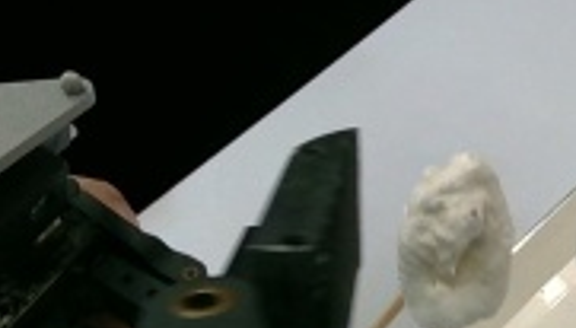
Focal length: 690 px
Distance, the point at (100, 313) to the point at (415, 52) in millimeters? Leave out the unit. 299
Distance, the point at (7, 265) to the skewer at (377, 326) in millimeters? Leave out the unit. 140
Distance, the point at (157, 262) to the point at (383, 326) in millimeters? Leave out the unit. 96
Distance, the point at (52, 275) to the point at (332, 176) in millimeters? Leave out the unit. 176
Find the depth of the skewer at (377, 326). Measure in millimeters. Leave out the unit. 292
